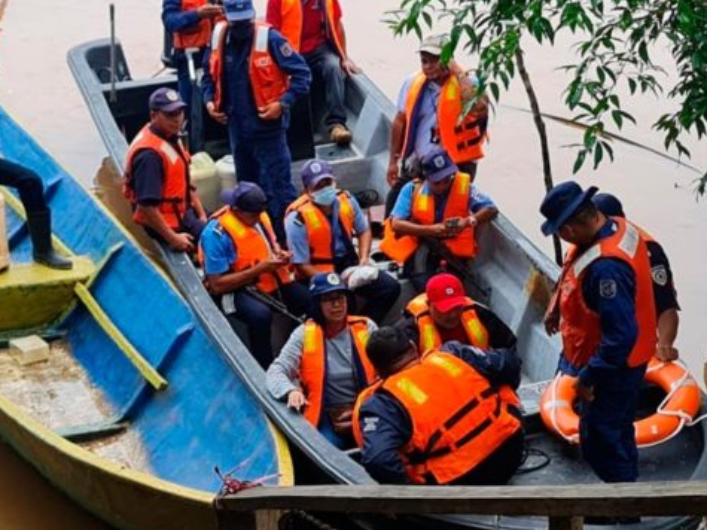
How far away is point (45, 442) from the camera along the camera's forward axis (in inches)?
237

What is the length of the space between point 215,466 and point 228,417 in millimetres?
284

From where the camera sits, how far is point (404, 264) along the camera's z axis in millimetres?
7754

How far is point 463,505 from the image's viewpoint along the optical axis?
3.76 m

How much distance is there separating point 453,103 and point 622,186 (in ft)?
10.7

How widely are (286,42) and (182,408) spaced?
2644mm

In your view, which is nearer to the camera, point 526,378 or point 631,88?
point 631,88

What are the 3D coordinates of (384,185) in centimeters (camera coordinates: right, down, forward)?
(21, -54, 942)

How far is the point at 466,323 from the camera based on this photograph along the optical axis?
6355 millimetres

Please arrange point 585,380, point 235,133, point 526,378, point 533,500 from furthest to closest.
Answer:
1. point 235,133
2. point 526,378
3. point 585,380
4. point 533,500

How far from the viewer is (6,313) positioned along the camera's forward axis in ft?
25.7

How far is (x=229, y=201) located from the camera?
717cm

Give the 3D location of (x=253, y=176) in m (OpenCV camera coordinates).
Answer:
(-0.62, -0.55, 8.64)

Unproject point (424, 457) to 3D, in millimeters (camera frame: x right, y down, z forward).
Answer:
(294, 793, 5693)

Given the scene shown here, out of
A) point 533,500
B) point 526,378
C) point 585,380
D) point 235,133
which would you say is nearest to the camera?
point 533,500

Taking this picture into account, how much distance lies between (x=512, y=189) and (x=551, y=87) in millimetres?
2644

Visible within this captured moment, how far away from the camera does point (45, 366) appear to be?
7.64m

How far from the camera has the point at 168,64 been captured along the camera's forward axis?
10.1m

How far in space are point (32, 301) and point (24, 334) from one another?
0.20 meters

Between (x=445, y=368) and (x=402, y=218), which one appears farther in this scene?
(x=402, y=218)

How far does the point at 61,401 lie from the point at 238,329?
1.06 m

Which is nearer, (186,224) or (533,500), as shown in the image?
(533,500)

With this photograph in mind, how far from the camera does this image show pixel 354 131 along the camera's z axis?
9918mm
